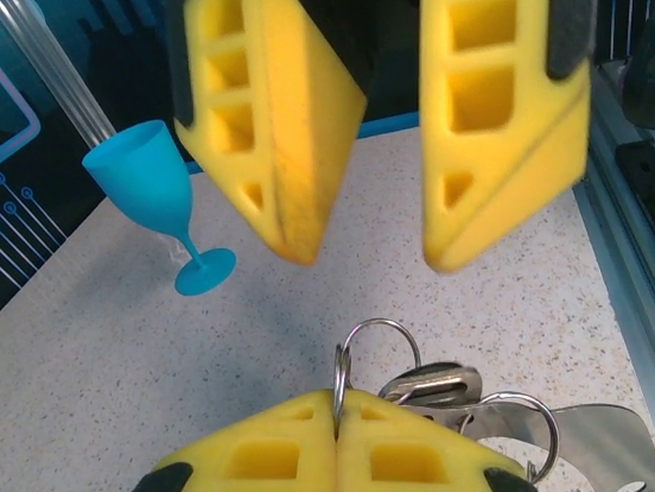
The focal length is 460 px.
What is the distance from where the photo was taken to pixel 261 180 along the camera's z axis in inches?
3.65

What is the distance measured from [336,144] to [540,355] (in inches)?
10.21

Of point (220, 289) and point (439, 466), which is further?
point (220, 289)

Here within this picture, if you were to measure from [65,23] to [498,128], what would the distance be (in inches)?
32.05

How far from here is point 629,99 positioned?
31.0 centimetres

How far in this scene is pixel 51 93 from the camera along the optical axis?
2.419 feet

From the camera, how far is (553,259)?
0.37 meters

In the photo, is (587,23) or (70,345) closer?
(587,23)

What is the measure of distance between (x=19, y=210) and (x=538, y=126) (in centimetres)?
76.7

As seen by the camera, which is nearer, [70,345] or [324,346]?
[324,346]

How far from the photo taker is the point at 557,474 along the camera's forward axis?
0.823 feet

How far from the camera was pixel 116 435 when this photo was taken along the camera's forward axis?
14.96 inches

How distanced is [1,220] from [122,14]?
0.34 meters

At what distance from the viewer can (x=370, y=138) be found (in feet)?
2.10

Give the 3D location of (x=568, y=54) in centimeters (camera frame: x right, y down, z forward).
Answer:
(3.5, -2.8, 6.7)

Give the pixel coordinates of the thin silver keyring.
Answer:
(339, 372)

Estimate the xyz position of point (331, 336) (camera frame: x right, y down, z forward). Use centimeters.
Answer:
(0.4, 7.6, 38.7)

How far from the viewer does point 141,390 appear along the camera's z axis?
1.349 ft
